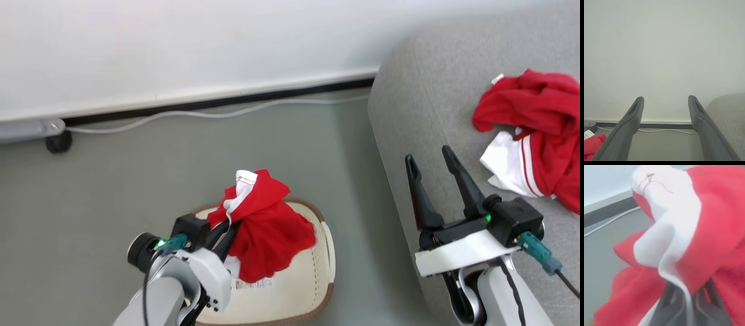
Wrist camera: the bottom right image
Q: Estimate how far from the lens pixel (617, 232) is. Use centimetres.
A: Depth: 59.6 cm.
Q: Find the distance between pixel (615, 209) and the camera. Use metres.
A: Roughly 0.635 m from the viewpoint.
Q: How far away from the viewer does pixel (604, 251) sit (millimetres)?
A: I'd say 564 mm.
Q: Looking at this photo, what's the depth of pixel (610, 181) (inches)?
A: The depth is 22.6 in.
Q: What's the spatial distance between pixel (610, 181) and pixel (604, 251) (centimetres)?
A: Close to 17.9 cm.
